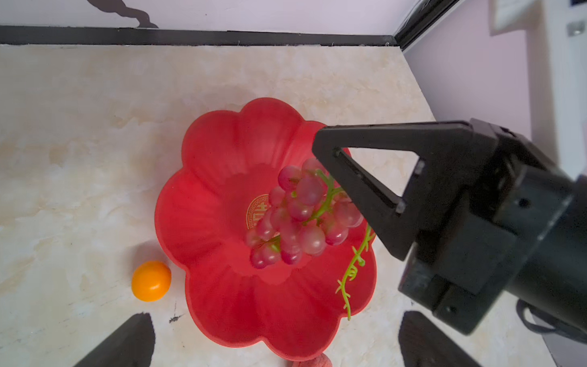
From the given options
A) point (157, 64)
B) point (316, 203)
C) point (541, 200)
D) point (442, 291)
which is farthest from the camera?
point (157, 64)

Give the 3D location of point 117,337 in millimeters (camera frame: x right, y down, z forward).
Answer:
(-51, 42, 75)

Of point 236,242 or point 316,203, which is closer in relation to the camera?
point 316,203

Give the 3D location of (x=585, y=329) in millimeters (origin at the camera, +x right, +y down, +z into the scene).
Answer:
(113, 53, 115)

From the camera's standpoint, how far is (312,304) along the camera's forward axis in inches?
11.57

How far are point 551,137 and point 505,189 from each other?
0.03 m

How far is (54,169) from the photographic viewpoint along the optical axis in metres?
0.23

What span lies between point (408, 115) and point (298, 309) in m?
0.41

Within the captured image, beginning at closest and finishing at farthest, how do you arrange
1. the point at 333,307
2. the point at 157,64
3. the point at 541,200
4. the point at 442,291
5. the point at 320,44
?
the point at 541,200 → the point at 442,291 → the point at 333,307 → the point at 157,64 → the point at 320,44

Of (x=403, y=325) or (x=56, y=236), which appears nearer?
(x=403, y=325)

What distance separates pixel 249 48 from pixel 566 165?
378mm

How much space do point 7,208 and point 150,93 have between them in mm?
165

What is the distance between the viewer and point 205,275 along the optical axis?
0.24m

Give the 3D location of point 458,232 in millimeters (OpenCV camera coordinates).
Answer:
(58, 16, 101)

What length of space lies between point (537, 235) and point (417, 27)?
0.66 metres

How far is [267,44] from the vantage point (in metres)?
0.43

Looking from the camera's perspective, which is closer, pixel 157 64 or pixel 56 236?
pixel 56 236

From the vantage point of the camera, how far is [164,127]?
0.30 m

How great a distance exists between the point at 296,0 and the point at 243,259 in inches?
14.95

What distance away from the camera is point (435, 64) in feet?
2.04

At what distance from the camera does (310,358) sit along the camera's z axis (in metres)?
0.25

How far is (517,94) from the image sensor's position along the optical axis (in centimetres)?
52.7

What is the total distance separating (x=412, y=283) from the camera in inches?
4.67
